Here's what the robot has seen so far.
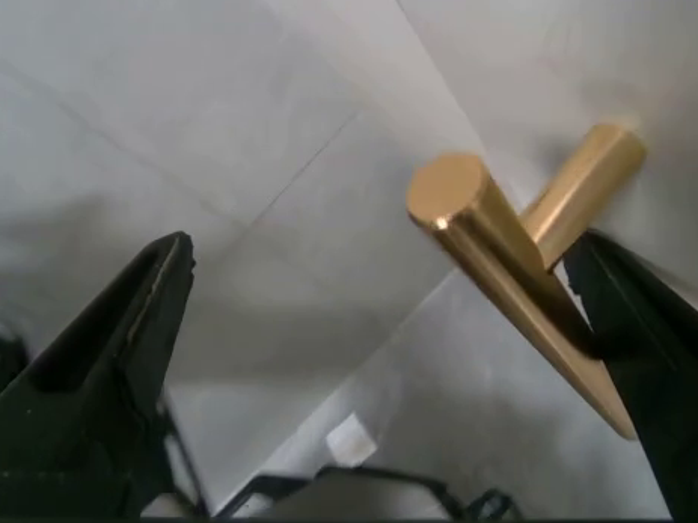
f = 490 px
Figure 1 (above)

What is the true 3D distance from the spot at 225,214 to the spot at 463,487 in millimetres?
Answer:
540
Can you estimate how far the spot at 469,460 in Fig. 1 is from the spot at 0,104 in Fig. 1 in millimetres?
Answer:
764
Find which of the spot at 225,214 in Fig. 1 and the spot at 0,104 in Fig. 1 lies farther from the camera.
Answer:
spot at 225,214 in Fig. 1
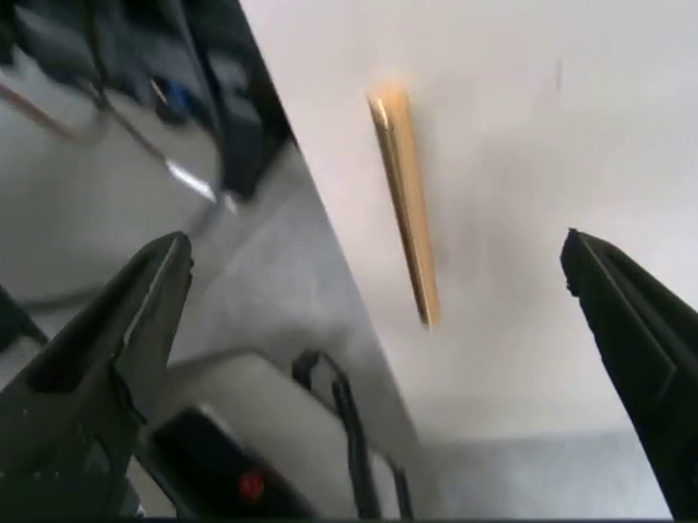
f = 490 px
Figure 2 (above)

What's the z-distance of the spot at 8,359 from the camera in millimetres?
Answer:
480
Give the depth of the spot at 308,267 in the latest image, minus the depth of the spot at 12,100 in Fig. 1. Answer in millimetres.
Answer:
475
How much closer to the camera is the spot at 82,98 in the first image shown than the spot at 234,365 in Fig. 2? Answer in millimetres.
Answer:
279
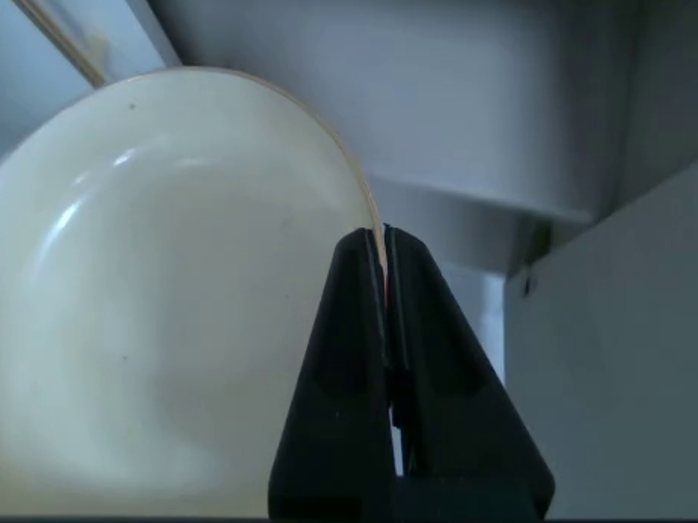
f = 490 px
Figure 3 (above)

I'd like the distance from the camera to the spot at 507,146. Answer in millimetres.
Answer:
520
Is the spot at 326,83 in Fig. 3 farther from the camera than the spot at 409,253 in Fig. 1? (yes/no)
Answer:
No
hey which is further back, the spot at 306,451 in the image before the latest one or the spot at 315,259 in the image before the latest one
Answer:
spot at 315,259 in the image before the latest one
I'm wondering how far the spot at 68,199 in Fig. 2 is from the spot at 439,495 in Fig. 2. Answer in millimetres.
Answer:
702
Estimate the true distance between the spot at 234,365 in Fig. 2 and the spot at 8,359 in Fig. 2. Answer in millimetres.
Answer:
351
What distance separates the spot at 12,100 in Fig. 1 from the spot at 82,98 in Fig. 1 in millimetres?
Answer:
63
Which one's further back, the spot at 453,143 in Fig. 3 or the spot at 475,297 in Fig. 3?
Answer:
spot at 475,297 in Fig. 3
